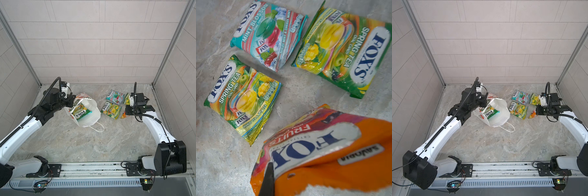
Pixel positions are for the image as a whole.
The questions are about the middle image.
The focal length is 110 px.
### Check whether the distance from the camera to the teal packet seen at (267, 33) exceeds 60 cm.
no

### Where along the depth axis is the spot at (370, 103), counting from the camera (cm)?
23.9 cm

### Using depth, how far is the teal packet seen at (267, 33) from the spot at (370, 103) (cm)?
24.9 cm

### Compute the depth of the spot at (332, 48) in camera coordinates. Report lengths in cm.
22.6 cm

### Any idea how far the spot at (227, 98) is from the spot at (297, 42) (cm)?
18.7 cm

